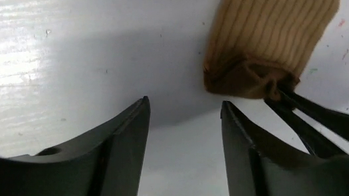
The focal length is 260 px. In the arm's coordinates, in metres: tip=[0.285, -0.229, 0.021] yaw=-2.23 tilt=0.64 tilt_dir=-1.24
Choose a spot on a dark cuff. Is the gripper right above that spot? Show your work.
Dark cuff: pixel (249, 80)
Going straight down, the gripper lands at: (177, 96)
Offset right in the image ≈ 0.035 m
Offset up in the image ≈ 0.015 m
Image right, in the arm's axes = (cos(yaw), sin(yaw)) = (cos(-2.23), sin(-2.23)) = (-0.612, -0.790)
Image up, in the arm's axes = (-sin(yaw), cos(yaw)) = (0.790, -0.612)
Move = offset right × image right + offset up × image up = 0.035 × (-0.612, -0.790) + 0.015 × (0.790, -0.612) = (-0.010, -0.037) m
Goal = tip + move = (0.285, -0.229) + (-0.010, -0.037) = (0.275, -0.266) m
Distance to move = √((-0.010)² + (-0.037)²) = 0.038 m
Lined up (within 0.02 m)? 0.038 ≥ 0.02, so no
